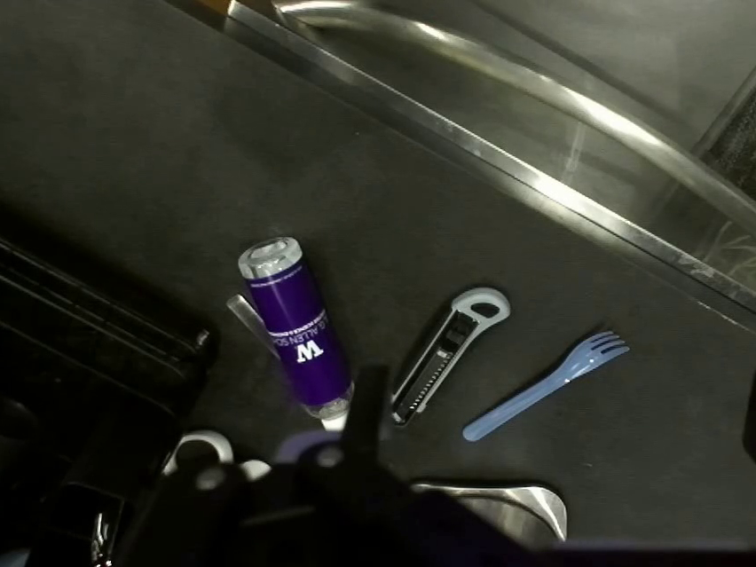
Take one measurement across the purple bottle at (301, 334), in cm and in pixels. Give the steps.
Real span ≈ 4.9 cm
Opposite edges: (274, 346), (329, 323)
Span in pixels = √((329 − 274)² + (346 − 323)²) = 60 px
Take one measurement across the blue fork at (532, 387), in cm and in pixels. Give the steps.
Real span ≈ 18.1 cm
Opposite edges: (462, 430), (619, 336)
Span in pixels = √((619 − 462)² + (430 − 336)²) = 183 px
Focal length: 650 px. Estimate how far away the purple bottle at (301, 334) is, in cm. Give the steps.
Depth = focal length × real span / span in pixels = 650 × 4.9 / 60 = 53.1 cm
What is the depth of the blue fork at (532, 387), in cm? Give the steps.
Depth = focal length × real span / span in pixels = 650 × 18.1 / 183 = 64.3 cm
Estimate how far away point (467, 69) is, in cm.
52.6
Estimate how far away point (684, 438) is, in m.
0.636
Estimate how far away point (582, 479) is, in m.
0.674
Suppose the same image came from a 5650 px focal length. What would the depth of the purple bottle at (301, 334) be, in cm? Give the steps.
Depth = focal length × real span / span in pixels = 5650 × 4.9 / 60 = 461.4 cm
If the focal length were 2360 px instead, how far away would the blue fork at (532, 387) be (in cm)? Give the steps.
Depth = focal length × real span / span in pixels = 2360 × 18.1 / 183 = 233.4 cm
